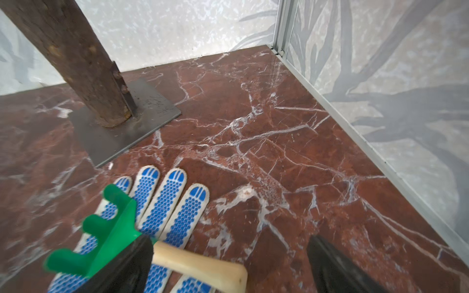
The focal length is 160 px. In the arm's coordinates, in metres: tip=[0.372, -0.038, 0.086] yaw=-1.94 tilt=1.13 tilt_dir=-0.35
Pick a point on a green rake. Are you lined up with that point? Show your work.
Green rake: at (102, 228)
Where the gripper would land if lowered vertically: (232, 259)
Offset right in the picture ≈ -0.127 m
Offset up in the picture ≈ 0.021 m
Picture right, in the arm's axes = (cos(yaw), sin(yaw)) = (cos(-1.94), sin(-1.94)) = (-0.361, -0.933)
Picture up, in the arm's axes = (-sin(yaw), cos(yaw)) = (0.933, -0.361)
Move = offset right × picture right + offset up × picture up = -0.127 × (-0.361, -0.933) + 0.021 × (0.933, -0.361) = (0.065, 0.111) m
New position = tip + move = (0.372, -0.038) + (0.065, 0.111) = (0.437, 0.073) m
Length of the move = √(0.065² + 0.111²) = 0.129 m
Lined up (within 0.02 m)? 0.129 ≥ 0.02, so no
